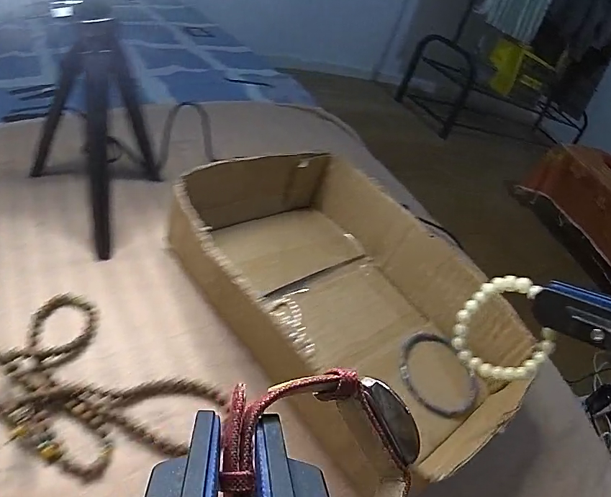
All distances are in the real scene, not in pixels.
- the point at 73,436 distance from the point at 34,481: 4 cm.
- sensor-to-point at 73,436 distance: 20 cm.
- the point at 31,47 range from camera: 63 cm.
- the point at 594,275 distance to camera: 142 cm.
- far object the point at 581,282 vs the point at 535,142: The point at 535,142.
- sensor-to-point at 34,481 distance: 17 cm.
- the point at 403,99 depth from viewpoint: 207 cm.
